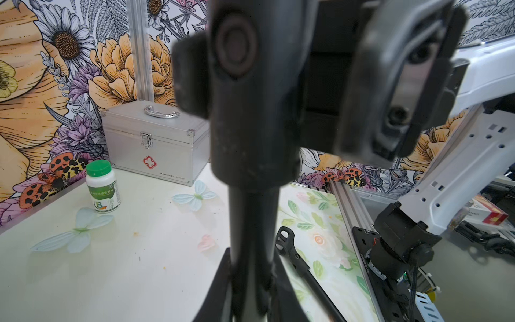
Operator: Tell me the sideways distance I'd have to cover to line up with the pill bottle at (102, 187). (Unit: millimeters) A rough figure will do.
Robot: 315 left
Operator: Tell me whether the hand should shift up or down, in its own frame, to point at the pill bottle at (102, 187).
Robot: down
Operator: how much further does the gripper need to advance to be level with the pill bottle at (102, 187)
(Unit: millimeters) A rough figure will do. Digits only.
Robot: 249
